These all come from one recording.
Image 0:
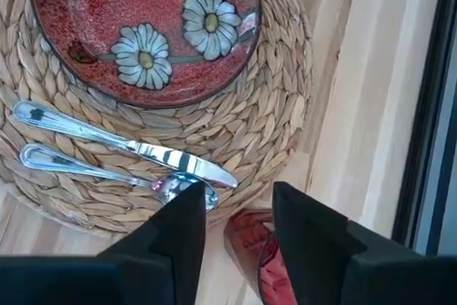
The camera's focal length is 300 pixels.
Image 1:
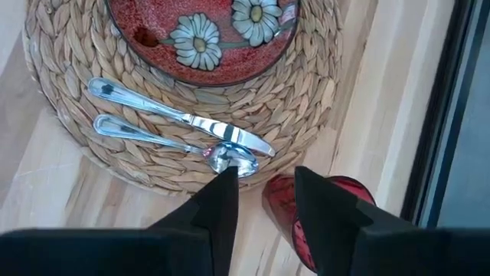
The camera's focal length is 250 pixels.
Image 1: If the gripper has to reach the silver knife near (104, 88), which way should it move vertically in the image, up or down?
up
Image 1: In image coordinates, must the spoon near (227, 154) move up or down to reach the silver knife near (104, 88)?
up
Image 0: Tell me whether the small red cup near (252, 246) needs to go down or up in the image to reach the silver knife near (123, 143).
up
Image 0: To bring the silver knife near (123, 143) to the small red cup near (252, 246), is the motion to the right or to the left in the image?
right
